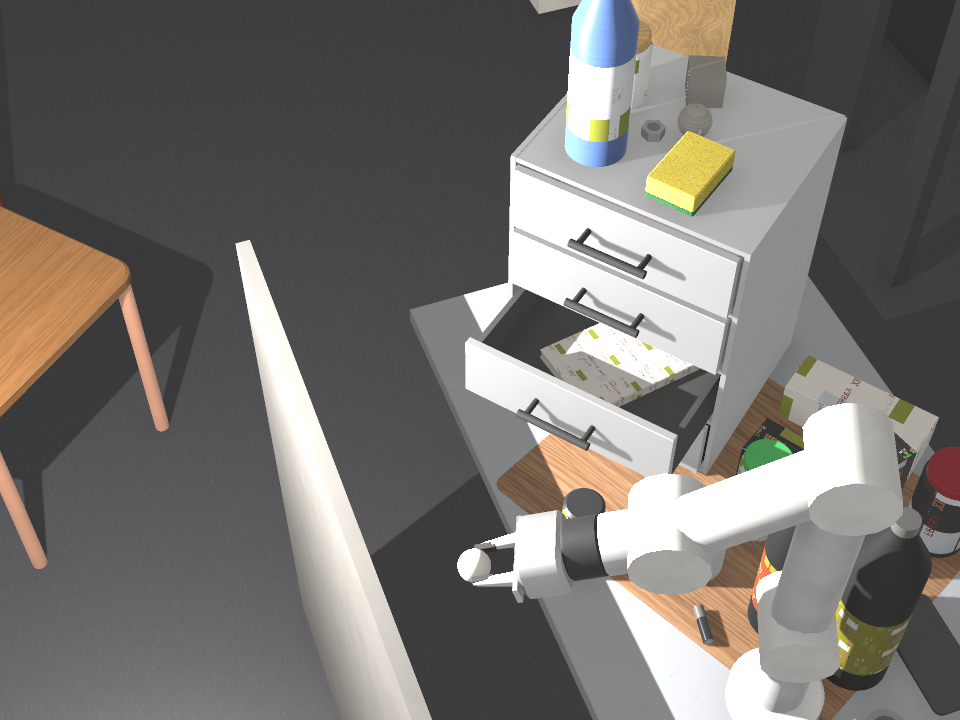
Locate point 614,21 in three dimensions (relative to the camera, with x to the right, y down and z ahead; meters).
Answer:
(0.148, -0.373, 1.586)

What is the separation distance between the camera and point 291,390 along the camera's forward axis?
1.79 m

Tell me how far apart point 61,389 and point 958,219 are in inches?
81.35

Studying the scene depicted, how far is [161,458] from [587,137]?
59.62 inches

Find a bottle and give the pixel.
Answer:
[880,601]

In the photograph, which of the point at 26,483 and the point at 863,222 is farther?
the point at 863,222

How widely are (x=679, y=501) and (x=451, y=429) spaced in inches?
59.33

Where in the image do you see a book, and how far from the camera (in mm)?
[612,364], 1926 mm

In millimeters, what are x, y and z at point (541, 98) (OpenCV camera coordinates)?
(156, -663, 3646)

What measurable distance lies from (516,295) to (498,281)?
4.314 feet

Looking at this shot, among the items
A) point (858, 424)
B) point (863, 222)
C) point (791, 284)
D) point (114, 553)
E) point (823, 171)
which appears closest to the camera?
point (858, 424)

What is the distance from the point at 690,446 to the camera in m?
1.86

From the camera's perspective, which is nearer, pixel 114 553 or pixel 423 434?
pixel 114 553

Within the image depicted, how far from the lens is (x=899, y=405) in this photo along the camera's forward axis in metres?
1.96

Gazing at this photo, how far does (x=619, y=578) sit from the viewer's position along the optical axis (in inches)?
73.38

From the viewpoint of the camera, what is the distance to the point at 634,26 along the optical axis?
1.60 meters

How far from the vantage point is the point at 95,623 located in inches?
105.38

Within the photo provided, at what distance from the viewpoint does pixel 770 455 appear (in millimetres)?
1812

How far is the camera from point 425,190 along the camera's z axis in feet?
11.25
